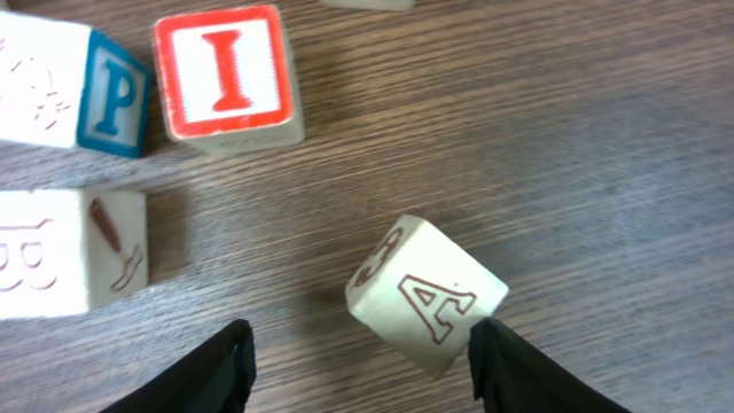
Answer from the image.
Is the gripper currently to the right of the blue-marked cube at (x=75, y=82), so that it must move left? Return a boolean.
True

Along the gripper's pointing direction, how far is the fingertip plane from the blue-marked cube at (x=75, y=82)?
23 mm along the approach axis.

Based on the wrist camera, what up or down move of the end effector aligns it with the blue-marked cube at (x=75, y=82)?
60 mm up in the tool frame.

